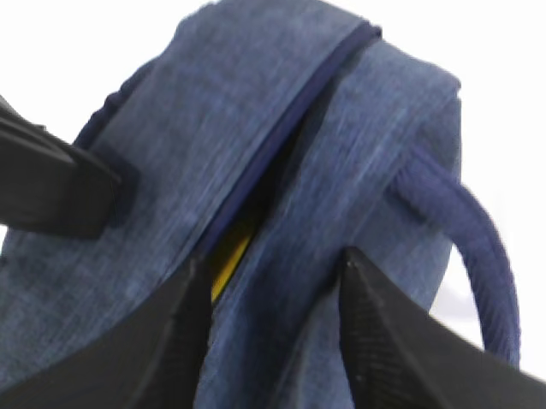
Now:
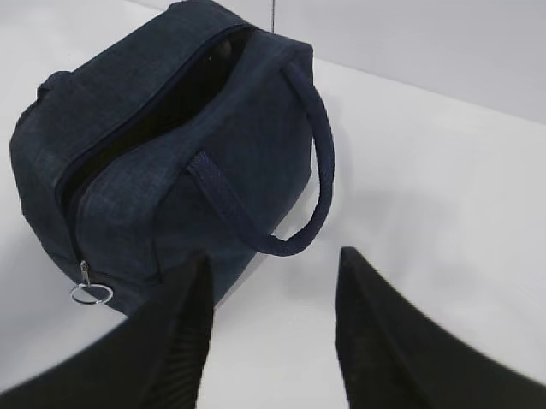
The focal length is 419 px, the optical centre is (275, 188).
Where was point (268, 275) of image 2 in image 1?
hidden
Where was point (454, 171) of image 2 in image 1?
out of view
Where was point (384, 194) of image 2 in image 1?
out of view
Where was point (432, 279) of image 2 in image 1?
out of view
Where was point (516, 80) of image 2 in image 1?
out of view
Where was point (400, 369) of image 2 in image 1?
on the gripper
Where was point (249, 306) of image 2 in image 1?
out of view
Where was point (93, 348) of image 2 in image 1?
on the gripper
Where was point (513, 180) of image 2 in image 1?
out of view
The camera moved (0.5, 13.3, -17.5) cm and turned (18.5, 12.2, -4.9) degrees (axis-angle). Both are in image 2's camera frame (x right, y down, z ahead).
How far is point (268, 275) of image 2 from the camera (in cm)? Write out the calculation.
Same point in image 1: hidden, so can't triangulate
Depth ≈ 40.3 cm
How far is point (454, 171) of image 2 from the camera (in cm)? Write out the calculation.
Same point in image 1: out of view, so can't triangulate
Depth ≈ 48.9 cm
